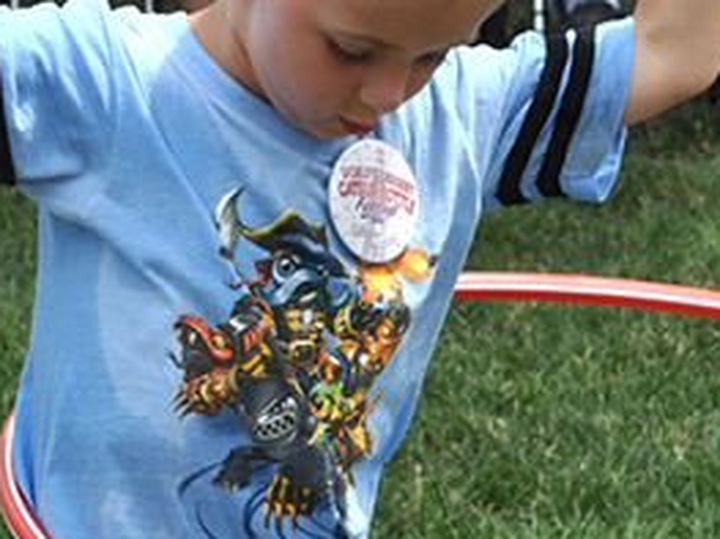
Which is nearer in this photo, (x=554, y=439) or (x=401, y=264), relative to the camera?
(x=401, y=264)

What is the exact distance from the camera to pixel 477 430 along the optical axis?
586 cm

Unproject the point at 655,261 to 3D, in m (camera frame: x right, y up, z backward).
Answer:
(0.55, 0.02, -7.23)

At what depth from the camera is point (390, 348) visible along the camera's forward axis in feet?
10.7

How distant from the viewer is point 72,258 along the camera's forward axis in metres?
3.20

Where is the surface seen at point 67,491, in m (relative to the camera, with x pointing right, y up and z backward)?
(-0.24, -0.18, -3.23)

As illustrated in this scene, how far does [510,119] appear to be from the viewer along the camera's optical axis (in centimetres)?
344

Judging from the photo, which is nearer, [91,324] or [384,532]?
[91,324]

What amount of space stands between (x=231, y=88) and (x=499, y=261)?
4.18m

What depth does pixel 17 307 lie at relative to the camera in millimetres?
6804

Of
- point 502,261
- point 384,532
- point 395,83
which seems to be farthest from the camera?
point 502,261

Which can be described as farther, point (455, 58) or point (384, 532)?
point (384, 532)

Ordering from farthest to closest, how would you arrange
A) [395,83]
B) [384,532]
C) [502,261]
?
[502,261]
[384,532]
[395,83]

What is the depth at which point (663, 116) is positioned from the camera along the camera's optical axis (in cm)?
918

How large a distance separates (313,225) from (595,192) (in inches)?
17.7

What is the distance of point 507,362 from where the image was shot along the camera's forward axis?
642 centimetres

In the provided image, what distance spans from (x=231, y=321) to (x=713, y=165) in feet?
17.3

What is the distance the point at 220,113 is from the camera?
10.3ft

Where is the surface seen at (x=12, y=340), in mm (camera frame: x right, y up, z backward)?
(-578, -118, -6488)

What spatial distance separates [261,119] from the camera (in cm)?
315

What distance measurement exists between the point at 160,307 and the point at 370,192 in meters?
0.20

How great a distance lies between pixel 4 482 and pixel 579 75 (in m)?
0.61

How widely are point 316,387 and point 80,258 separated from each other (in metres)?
0.22
